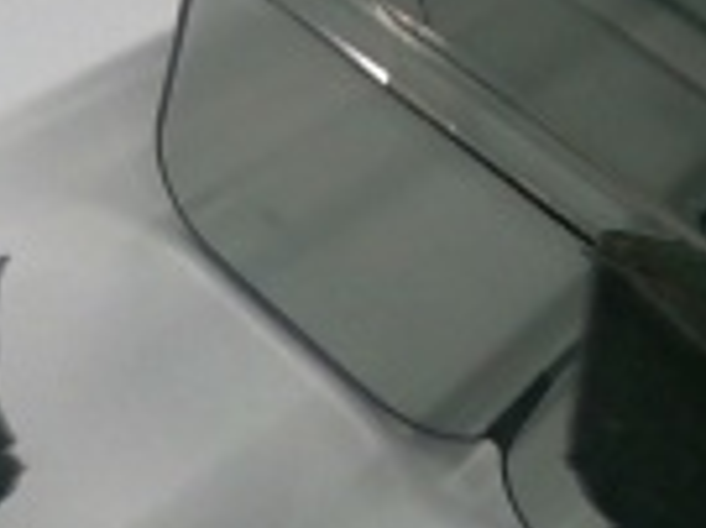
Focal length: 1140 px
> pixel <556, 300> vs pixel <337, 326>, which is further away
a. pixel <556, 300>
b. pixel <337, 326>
b
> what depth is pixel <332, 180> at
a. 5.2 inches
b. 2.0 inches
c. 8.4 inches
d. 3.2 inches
a
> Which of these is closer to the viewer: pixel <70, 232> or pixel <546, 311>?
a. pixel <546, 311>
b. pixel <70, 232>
a
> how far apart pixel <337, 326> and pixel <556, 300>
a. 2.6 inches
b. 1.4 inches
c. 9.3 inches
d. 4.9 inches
b
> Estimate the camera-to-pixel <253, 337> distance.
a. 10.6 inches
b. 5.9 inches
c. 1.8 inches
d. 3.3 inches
b
